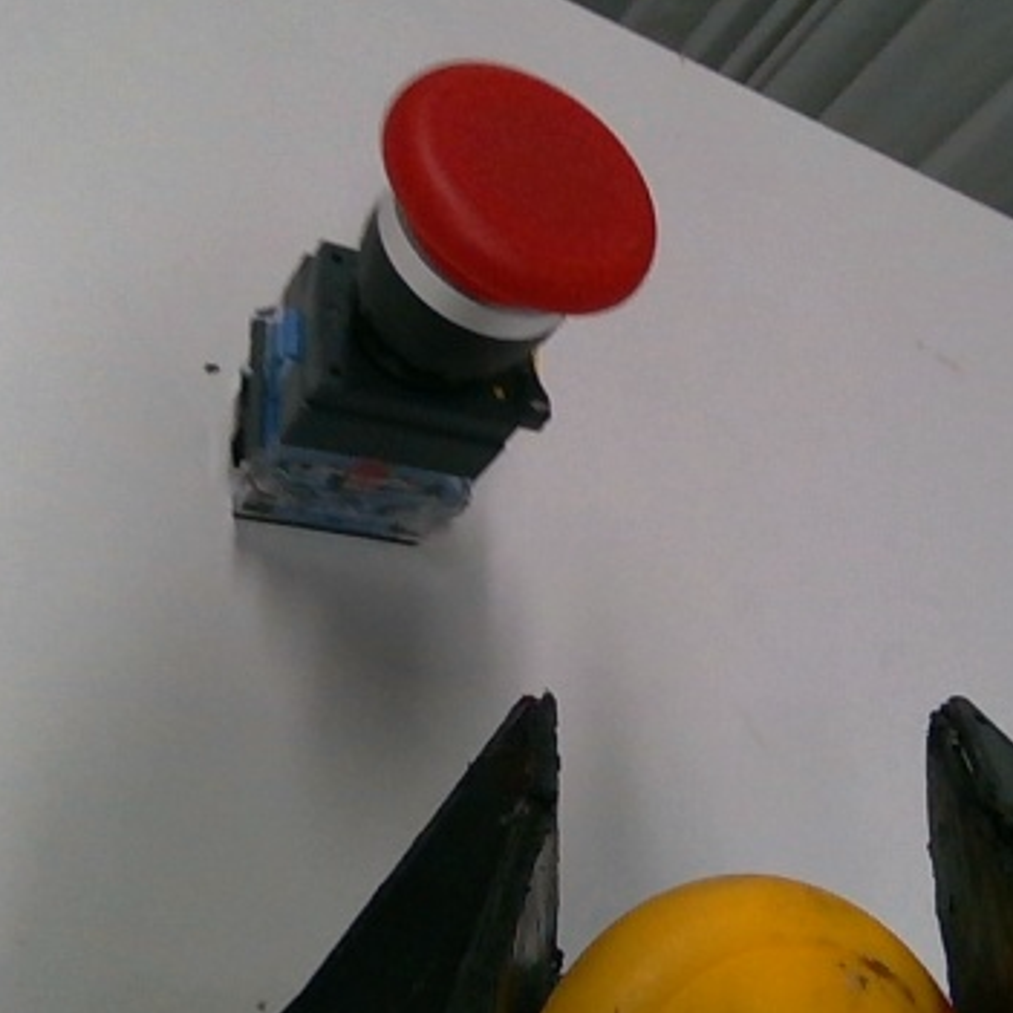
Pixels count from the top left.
How broad is the red-capped button? (Unit: cm) -> 3.6 cm.
Give me the range from the camera to the red-capped button. (Unit: cm) -> 13.9 cm.
